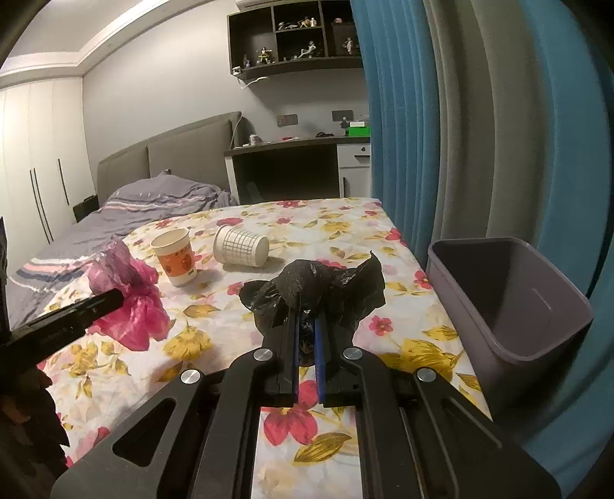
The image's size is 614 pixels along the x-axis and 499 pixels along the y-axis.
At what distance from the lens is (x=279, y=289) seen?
0.428 ft

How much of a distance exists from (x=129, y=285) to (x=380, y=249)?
0.373m

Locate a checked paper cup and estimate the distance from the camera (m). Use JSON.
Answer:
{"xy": [241, 245], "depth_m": 0.362}

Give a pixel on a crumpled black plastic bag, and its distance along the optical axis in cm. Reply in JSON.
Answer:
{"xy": [315, 288], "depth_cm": 12.3}

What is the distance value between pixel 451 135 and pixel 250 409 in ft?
1.744

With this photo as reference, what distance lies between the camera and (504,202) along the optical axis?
0.316 m

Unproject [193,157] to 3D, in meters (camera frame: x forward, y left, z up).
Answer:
(1.647, 0.905, 0.755)

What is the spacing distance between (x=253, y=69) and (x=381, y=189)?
1274 millimetres

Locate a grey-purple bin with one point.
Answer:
[510, 299]

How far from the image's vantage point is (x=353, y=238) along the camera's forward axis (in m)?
0.450

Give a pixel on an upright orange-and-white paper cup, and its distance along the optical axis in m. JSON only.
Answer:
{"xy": [175, 257], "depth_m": 0.326}

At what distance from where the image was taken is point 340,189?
1451 millimetres

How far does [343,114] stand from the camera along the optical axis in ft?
5.586

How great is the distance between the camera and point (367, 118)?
1.689 metres

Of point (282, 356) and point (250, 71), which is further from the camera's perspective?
point (250, 71)

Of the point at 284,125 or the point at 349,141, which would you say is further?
the point at 284,125

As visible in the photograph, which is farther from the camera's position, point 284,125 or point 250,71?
point 284,125

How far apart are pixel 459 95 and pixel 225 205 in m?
1.393

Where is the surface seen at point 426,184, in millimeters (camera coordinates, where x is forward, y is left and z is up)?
(553, -316, 178)

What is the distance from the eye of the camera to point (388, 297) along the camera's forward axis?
0.955 feet

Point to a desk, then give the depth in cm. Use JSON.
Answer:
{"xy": [288, 164], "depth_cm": 165.2}

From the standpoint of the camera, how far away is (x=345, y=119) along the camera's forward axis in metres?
1.715
